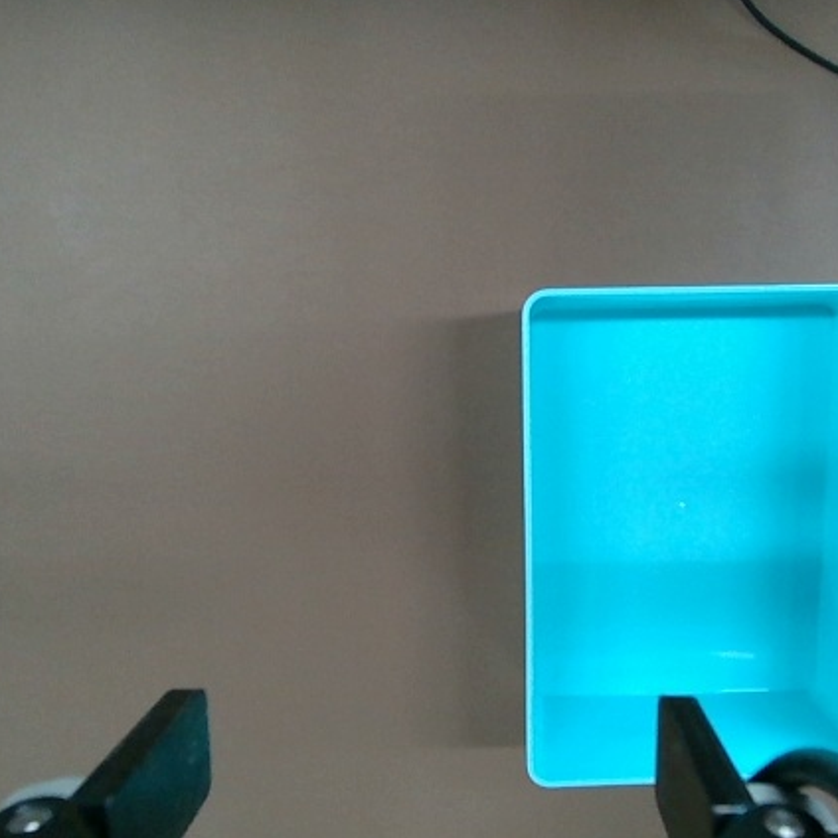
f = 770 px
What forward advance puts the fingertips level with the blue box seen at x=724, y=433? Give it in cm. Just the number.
40.1
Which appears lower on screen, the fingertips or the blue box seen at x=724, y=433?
the fingertips
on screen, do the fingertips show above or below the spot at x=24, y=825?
above
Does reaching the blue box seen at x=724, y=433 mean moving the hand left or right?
right
